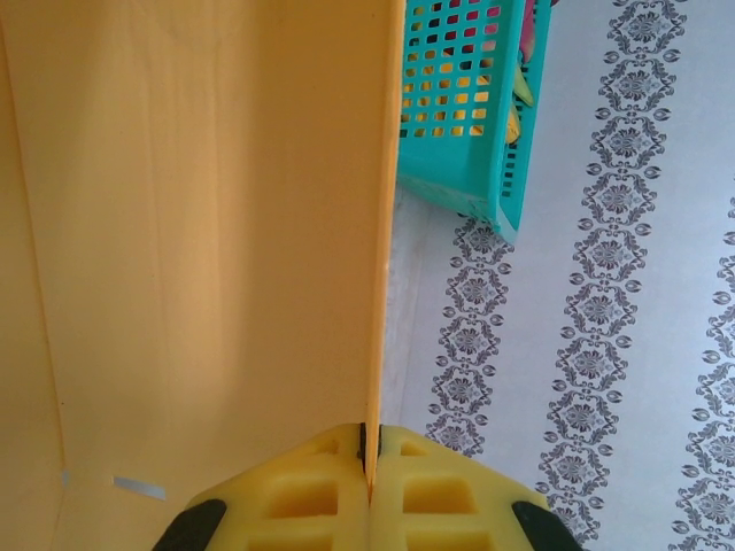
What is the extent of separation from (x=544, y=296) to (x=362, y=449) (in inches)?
18.36

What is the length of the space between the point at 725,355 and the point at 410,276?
1.061 feet

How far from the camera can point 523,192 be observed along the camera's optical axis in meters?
0.500

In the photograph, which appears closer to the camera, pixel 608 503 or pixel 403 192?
pixel 403 192

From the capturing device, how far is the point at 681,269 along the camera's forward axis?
455 millimetres

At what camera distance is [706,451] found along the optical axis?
1.471 feet

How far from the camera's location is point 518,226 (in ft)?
1.642

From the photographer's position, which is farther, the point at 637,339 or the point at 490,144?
the point at 637,339

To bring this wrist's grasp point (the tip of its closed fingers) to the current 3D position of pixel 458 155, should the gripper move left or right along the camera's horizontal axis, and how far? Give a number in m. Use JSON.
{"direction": "right", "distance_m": 0.058}

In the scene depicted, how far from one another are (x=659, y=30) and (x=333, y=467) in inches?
22.47

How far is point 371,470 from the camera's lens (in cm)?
7.0

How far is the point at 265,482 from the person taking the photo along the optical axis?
6.8cm

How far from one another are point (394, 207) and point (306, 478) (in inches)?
14.56

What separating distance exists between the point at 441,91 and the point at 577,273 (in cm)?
28.8

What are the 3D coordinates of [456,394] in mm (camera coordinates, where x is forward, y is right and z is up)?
(536, 105, -135)

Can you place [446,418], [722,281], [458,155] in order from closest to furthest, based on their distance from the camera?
[458,155] → [722,281] → [446,418]

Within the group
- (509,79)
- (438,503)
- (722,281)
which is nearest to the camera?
(438,503)

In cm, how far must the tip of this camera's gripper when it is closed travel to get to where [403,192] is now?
37.2

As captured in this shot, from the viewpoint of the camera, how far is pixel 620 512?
476 millimetres

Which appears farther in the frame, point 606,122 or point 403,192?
point 606,122

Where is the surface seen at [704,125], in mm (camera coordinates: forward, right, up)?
(447, 337, 155)

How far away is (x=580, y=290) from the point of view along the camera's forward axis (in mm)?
488

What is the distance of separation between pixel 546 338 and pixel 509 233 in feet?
0.542

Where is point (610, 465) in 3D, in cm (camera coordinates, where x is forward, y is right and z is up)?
(47.9, 26.0, -19.8)

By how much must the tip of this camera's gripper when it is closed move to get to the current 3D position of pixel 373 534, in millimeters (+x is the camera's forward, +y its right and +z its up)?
(-37, 0, 3)

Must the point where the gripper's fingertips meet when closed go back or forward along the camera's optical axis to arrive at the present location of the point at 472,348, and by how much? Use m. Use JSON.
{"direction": "forward", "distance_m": 0.436}

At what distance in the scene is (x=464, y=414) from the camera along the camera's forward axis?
0.532 meters
